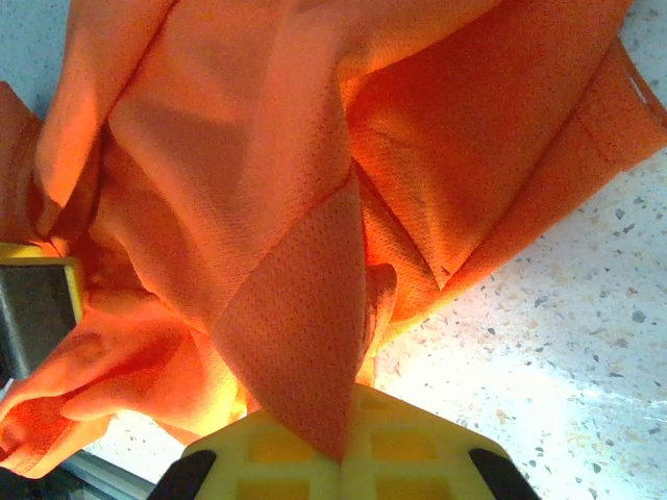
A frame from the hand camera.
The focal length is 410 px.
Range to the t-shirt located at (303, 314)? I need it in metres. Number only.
0.077

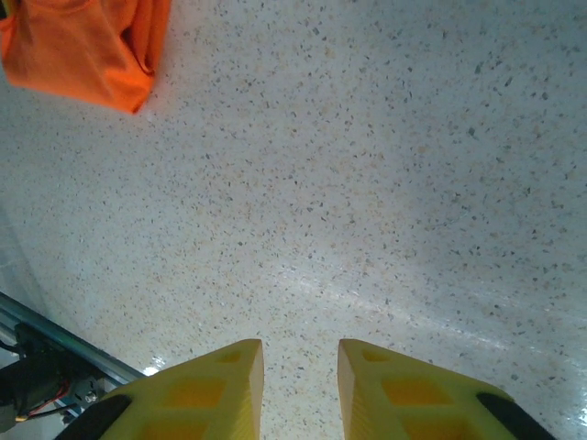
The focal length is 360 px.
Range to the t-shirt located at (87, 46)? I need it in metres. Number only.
0.283

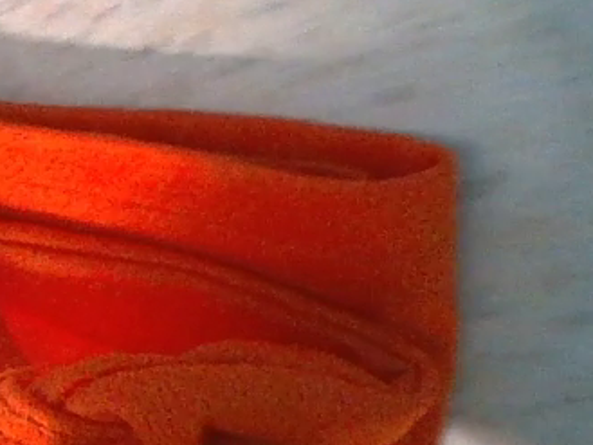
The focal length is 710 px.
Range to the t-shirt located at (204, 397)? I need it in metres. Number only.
0.085

